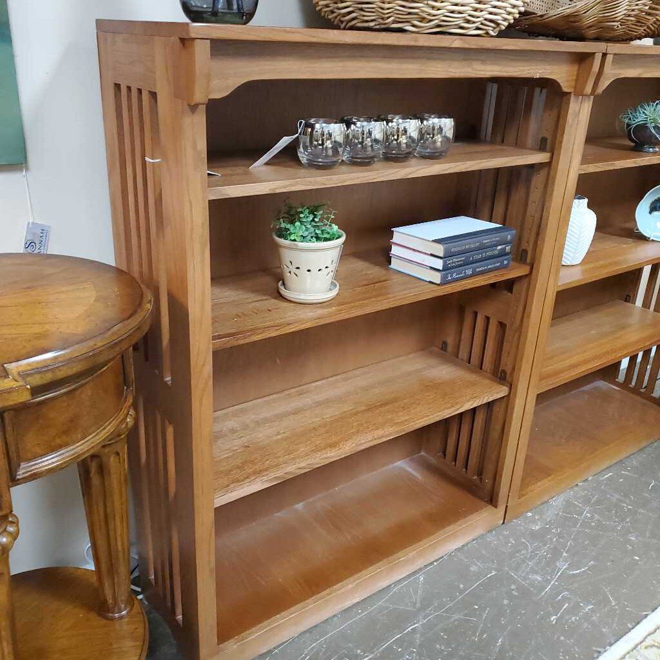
Input: How far from the hanging paper tag at 278,147 is the white ceramic planter at 309,267?
Output: 0.24 m
Input: How distant is pixel 52,313 from the plant saucer at 309,296?
Output: 0.54 m
Input: need distance the ribbed vase at 579,232 to the hardcover book at 452,236
Output: 0.48 m
Input: Estimate depth: the ribbed vase at 579,232.
Output: 2.43 m
